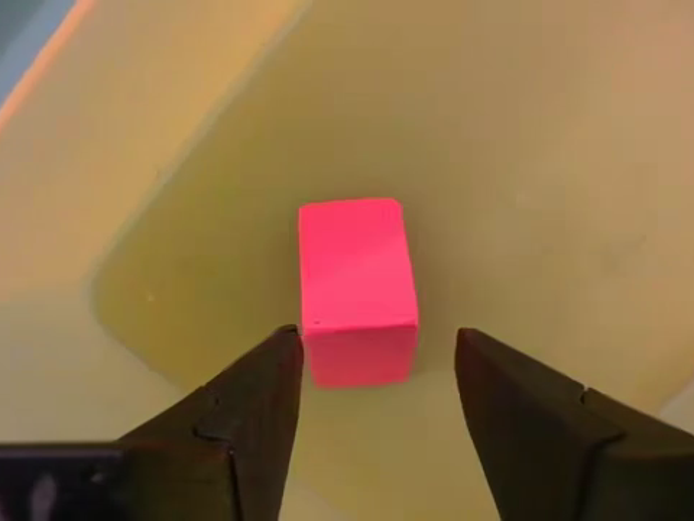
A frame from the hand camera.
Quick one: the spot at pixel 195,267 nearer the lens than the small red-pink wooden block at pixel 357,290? Nope.
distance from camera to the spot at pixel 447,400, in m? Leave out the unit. 0.150
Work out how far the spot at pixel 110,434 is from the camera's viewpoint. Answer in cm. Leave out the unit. 15.1
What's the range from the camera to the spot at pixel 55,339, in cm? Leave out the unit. 14.4
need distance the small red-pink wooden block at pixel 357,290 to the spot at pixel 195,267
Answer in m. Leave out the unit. 0.055
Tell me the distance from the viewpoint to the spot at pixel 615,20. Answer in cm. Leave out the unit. 12.9
